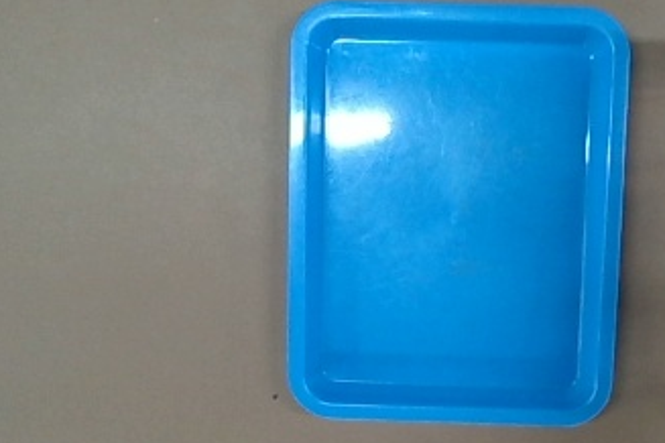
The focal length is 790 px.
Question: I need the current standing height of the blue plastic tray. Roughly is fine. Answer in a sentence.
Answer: Its top is 0.03 m up.

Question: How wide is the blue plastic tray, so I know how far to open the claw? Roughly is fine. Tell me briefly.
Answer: 0.26 m wide.

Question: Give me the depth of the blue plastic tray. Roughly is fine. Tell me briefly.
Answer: 0.65 m, roughly.

